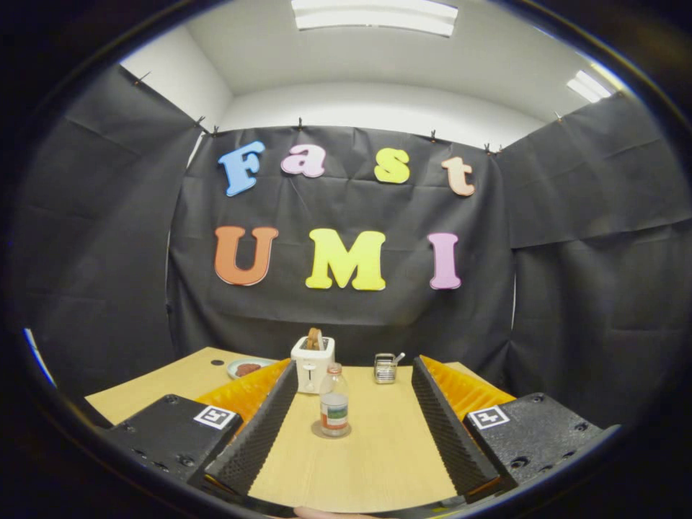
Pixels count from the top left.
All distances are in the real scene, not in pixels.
<question>Report the point-to-point distance between the point at (313, 326) and the point at (428, 168). Reply in plain English.</question>
<answer>A string stretched from the point at (313, 326) to the point at (428, 168) would measure 43.7 inches.</answer>
<question>Find the distance between the point at (368, 406) and the point at (253, 280). Reply in plain English.</question>
<answer>The 3D distance between the point at (368, 406) and the point at (253, 280) comes to 30.1 inches.</answer>
<question>Looking at this photo, is the point at (446, 157) farther from the camera than the point at (313, 326)? (Y/N)</question>
<answer>Y</answer>
<question>What depth would a depth sensor at the camera report for the point at (352, 166)? Reply in plain English.</question>
<answer>From the viewpoint of this photo, the point at (352, 166) is 45.3 inches away.</answer>
<question>If you stretched a string from the point at (204, 244) straight to the point at (446, 157), how long would it be? Reply in plain English.</question>
<answer>The vector from the point at (204, 244) to the point at (446, 157) has a length of 56.9 inches.</answer>
<question>How much more distant from the viewpoint is the point at (428, 168) than the point at (253, 280)? Reply in plain English.</question>
<answer>With the point at (253, 280) set to zero depth, the point at (428, 168) sits at 6.4 inches.</answer>
<question>Need depth of the point at (204, 244) from the camera. Reply in plain English.</question>
<answer>From the lens, the point at (204, 244) is about 40.8 inches away.</answer>
<question>the depth at the point at (368, 406)? Reply in plain English.</question>
<answer>Along the camera's viewing axis, the point at (368, 406) is 21.1 inches out.</answer>
